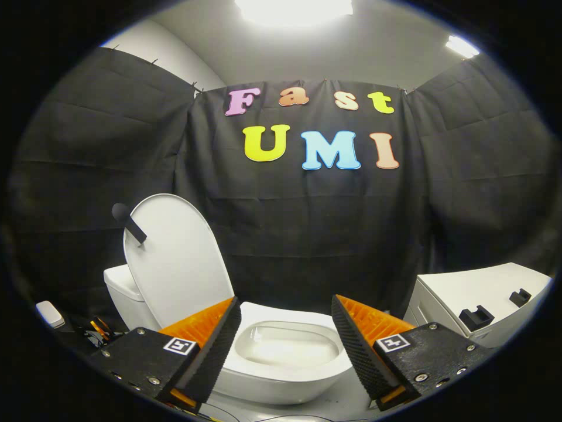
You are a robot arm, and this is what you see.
The real-world distance between pixel [293, 293] and pixel [226, 203] is approximately 29.4 inches.
Pixel [226, 203] appears at a camera distance of 43.7 inches.
Measured in 3D, the distance from pixel [208, 98] to pixel [344, 157] is 43.6 inches.
Measured from the camera, pixel [380, 291] is 40.2 inches away.
